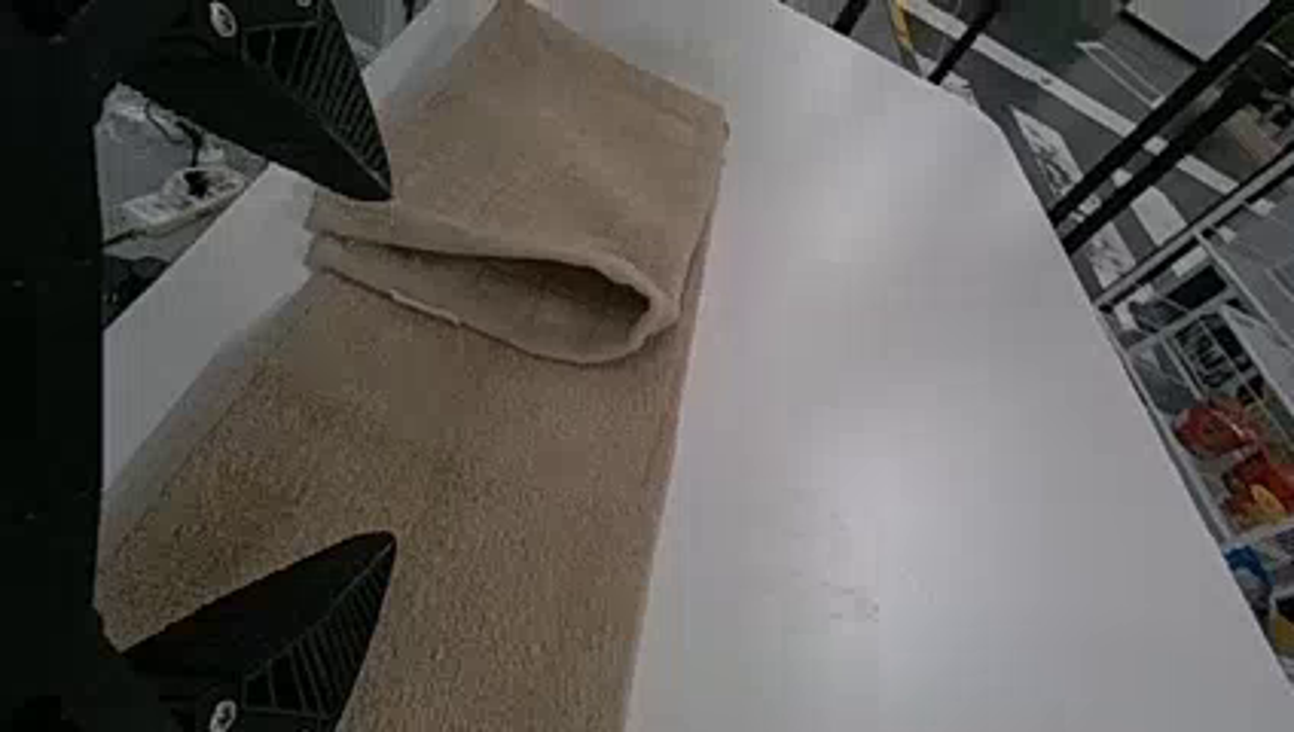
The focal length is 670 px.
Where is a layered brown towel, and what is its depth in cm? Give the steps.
Pixel: (389, 422)
Opposite edges: (168, 420), (659, 501)
Size in the image = sqrt((659 - 168)**2 + (501 - 420)**2) = 498 px
True size ~ 17.1 cm
Distance = focal length * true size / size in the image = 670 * 17.1 / 498 = 23.0 cm
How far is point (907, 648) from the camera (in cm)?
28.0
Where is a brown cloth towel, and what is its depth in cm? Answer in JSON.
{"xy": [532, 239], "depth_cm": 31.2}
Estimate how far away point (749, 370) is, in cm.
34.6
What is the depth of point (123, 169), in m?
1.17
